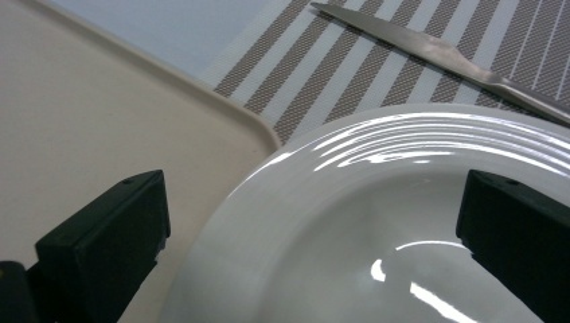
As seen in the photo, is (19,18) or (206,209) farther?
(19,18)

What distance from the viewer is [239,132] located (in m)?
0.16

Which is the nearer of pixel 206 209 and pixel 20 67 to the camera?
pixel 206 209

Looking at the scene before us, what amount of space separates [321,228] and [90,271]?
0.266ft

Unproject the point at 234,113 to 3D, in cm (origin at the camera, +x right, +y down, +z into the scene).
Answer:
(-2.8, -2.6, 16.2)

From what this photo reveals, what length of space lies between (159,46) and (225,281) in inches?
6.37

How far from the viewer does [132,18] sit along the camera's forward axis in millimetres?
206

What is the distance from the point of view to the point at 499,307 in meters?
0.12

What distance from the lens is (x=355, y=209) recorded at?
122 mm

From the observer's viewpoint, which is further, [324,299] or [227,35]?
[227,35]

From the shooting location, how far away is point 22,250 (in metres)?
0.14

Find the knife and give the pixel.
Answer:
(436, 54)

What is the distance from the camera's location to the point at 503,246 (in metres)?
0.08

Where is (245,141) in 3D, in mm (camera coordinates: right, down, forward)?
(-21, -10, 159)

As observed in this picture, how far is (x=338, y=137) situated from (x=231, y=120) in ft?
0.22

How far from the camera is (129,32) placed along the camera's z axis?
0.20 metres

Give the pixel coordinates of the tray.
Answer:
[101,121]

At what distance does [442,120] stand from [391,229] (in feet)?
0.17

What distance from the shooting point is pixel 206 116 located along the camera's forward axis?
0.546 ft
